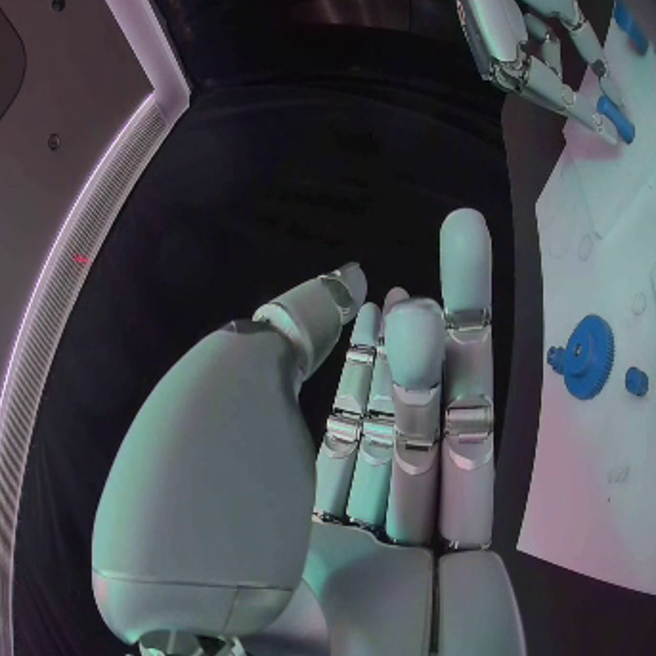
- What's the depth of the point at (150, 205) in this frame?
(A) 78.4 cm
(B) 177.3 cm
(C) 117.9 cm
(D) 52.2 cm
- (C)
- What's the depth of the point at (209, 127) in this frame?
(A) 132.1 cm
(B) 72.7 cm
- (A)
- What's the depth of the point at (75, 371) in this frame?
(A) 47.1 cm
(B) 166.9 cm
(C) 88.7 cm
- (C)
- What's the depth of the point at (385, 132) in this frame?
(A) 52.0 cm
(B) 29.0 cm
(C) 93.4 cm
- (C)
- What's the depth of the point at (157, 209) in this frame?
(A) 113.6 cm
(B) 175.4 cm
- (A)
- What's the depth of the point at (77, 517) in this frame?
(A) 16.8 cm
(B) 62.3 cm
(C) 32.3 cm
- (B)
